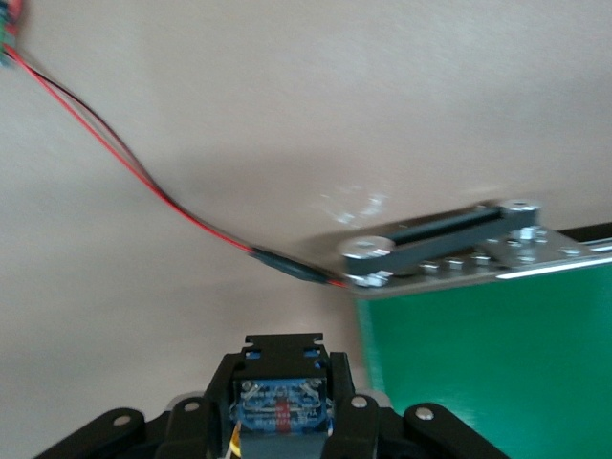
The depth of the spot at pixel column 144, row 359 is 30 cm.
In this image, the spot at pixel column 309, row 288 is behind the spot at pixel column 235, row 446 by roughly 13 cm.
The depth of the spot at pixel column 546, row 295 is 20 cm.
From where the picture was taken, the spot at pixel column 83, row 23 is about 22 cm away.
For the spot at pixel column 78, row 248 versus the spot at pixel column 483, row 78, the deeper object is the spot at pixel column 78, row 248.
